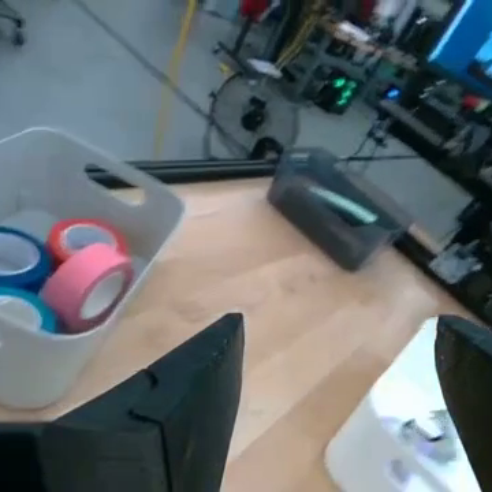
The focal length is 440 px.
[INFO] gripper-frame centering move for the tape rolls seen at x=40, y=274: 19.6 centimetres left / 6.9 centimetres down
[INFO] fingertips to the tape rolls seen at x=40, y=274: 28.5 centimetres
